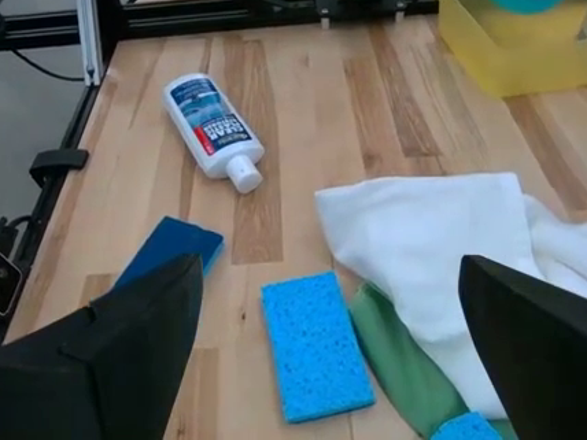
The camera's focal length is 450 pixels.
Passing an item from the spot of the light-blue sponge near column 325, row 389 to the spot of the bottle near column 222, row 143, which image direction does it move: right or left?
Left.

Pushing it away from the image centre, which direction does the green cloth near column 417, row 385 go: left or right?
Right.

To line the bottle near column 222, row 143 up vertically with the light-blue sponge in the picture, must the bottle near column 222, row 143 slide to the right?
Yes.

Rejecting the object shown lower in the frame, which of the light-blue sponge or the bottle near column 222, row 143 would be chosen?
The bottle.

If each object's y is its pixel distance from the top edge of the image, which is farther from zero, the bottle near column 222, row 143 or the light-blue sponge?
The light-blue sponge.

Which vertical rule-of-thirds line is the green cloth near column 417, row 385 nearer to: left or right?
Right.

